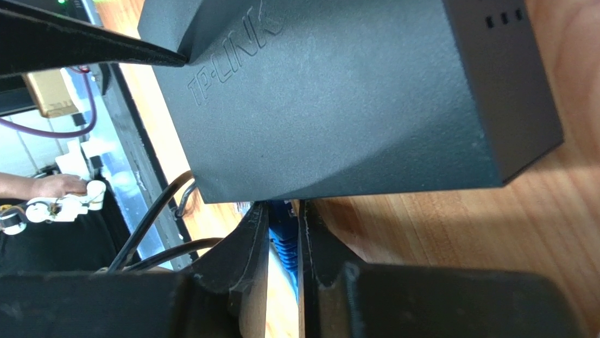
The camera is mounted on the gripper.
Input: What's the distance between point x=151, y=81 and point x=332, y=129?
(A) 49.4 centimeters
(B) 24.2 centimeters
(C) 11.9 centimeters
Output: (B)
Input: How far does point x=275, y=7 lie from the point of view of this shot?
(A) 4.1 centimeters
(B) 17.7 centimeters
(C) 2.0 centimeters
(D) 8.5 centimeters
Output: (D)
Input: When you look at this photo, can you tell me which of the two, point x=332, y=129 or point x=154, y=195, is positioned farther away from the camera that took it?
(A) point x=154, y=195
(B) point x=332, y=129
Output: (A)
